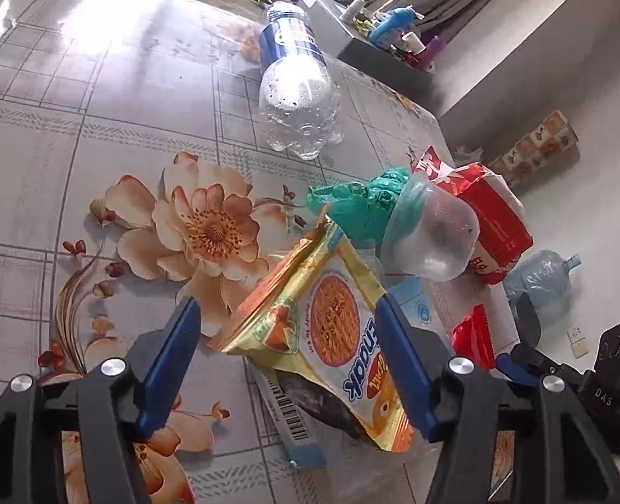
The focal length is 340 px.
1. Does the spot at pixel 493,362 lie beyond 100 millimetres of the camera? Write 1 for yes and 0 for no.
1
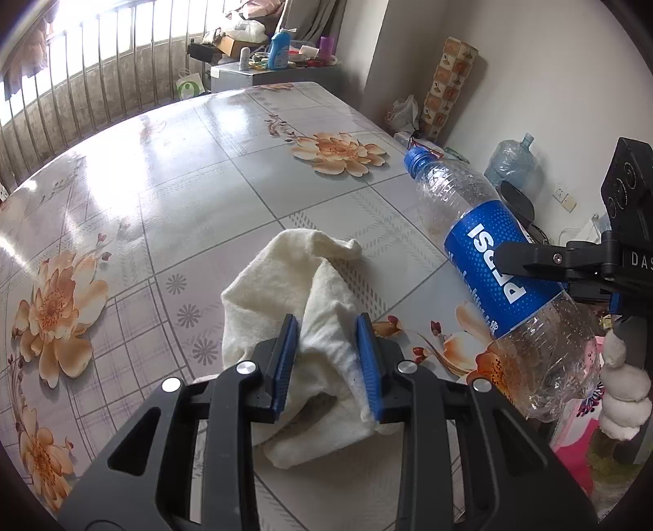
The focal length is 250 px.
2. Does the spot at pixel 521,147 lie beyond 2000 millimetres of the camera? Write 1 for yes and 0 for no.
0
